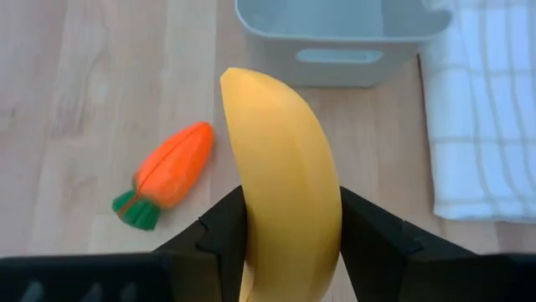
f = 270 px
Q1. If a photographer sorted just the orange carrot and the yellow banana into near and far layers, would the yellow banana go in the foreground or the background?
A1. The foreground.

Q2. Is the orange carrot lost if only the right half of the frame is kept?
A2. Yes.

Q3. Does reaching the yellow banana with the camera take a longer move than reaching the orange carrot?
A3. No.

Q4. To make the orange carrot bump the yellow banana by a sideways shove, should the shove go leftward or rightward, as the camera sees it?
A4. Rightward.

